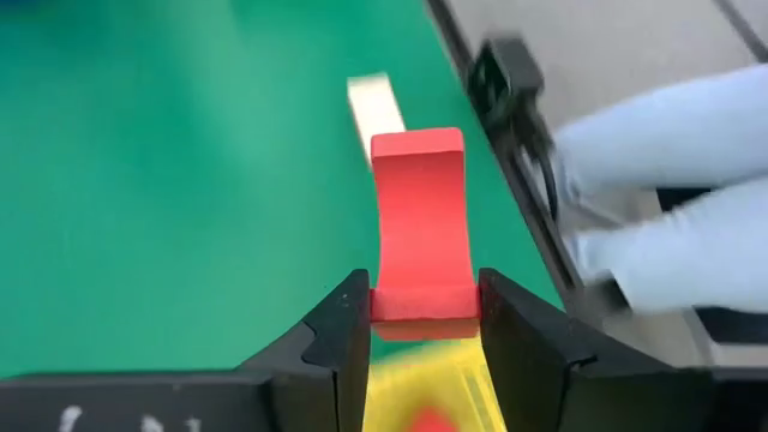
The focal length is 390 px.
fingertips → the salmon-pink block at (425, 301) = 4 mm
